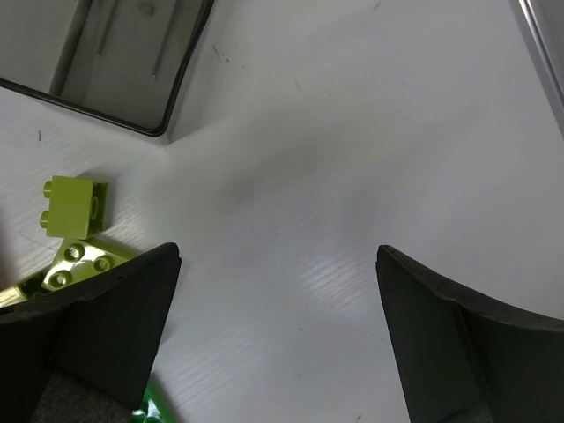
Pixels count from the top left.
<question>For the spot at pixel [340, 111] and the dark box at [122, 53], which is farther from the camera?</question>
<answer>the spot at pixel [340, 111]</answer>
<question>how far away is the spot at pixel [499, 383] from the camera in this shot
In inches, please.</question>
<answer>about 2.5 in</answer>
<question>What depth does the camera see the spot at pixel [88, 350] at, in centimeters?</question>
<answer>about 8.5 cm</answer>
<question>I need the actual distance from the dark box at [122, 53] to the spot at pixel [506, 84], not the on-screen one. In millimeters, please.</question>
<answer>about 287 mm</answer>
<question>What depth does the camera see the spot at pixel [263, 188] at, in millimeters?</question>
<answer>about 233 mm</answer>
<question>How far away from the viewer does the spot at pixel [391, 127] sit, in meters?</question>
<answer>about 0.255 m</answer>
